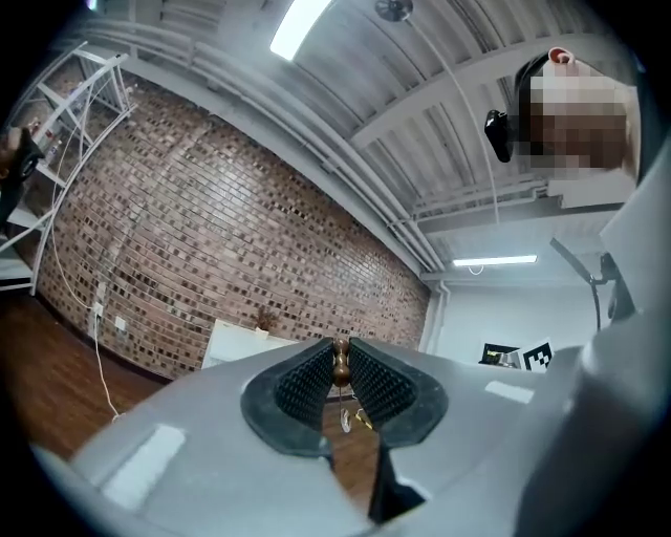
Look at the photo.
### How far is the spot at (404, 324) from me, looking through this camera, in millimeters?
2726 millimeters or so.

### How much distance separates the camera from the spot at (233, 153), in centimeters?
About 112.3 centimeters.

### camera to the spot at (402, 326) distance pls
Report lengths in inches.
105.1 inches, roughly.

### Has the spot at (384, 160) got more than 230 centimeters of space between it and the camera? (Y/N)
N

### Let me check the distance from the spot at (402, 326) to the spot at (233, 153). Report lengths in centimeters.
About 341.8 centimeters.

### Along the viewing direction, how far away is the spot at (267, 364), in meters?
I'd estimate 0.064 meters.

